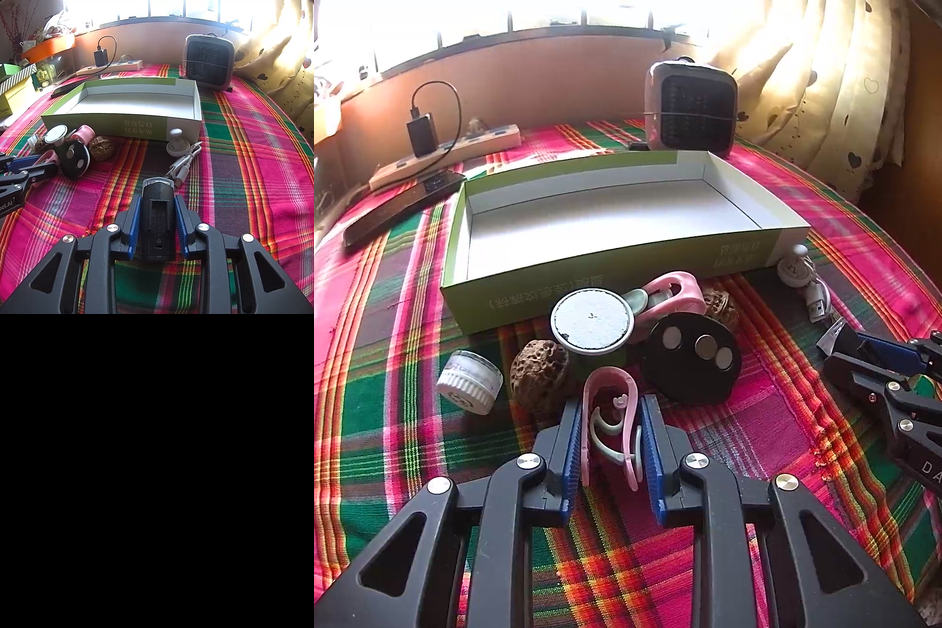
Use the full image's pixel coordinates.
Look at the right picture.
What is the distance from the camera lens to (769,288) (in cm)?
18.9

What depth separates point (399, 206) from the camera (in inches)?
9.48

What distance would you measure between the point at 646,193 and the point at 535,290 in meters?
0.168

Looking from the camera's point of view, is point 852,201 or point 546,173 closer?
point 546,173

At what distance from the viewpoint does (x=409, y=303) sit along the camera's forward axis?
0.164m

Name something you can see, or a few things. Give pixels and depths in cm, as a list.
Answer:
- small white jar (470, 381): 10.6 cm
- pink clip (611, 381): 12.2 cm
- white round disc (591, 321): 12.0 cm

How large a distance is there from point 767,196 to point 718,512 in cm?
23.6

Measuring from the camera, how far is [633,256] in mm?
150

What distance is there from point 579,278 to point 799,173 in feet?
1.484

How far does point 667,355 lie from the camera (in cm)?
12.8

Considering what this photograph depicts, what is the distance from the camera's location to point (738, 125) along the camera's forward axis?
569 millimetres

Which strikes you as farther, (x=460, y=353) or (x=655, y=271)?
(x=655, y=271)

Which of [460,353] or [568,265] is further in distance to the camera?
[568,265]

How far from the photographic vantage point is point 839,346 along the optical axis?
0.139 m

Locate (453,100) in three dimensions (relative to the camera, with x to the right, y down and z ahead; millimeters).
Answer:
(-321, -416, 386)

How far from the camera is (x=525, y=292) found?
0.140 meters

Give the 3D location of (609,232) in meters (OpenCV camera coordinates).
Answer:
(-0.014, -0.060, 0.215)

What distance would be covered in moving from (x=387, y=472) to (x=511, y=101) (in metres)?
0.606
